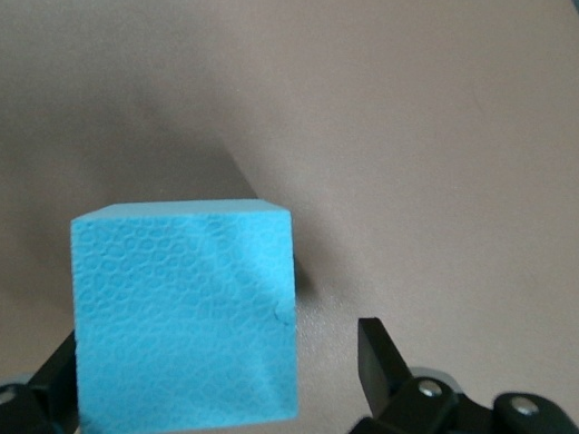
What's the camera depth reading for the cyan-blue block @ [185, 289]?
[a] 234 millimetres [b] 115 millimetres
b
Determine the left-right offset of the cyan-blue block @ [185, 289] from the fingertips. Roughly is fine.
Left by 10 millimetres
